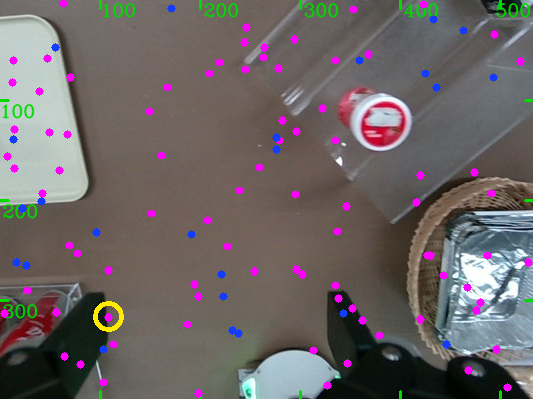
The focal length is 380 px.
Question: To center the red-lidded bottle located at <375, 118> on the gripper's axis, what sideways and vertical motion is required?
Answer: 0.135 m right; 0.070 m up

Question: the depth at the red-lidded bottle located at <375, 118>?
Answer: 0.358 m

